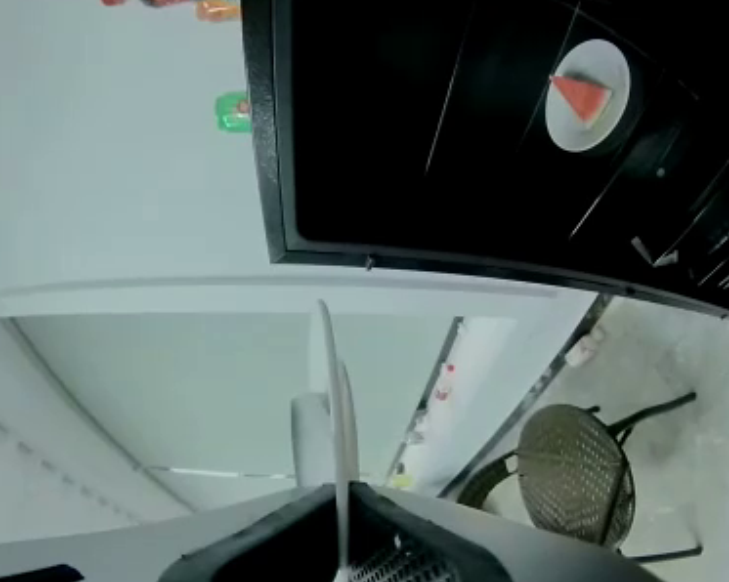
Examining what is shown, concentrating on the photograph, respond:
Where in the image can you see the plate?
(335, 415)

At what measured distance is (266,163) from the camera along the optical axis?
0.235 m

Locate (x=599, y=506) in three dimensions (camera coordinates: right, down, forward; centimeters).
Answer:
(54.9, 45.9, 46.3)

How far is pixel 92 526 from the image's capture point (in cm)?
129.2

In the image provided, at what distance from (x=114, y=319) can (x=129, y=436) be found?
3.632 ft

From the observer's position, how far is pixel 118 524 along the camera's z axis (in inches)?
61.49

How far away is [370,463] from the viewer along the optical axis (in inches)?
70.44

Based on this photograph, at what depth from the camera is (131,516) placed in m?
1.740

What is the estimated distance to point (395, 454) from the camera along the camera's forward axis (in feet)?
5.686

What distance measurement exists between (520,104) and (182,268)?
809 mm

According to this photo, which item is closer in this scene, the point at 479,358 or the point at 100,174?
the point at 100,174

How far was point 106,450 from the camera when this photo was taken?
145.0cm

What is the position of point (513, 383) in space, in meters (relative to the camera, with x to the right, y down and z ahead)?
(0.611, 0.360, 1.104)

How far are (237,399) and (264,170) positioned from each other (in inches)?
50.76

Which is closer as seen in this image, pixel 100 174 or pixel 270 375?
pixel 100 174

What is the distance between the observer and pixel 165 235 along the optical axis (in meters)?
0.644

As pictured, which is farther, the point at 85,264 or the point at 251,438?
the point at 251,438

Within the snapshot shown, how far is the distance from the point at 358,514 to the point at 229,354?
1150 millimetres
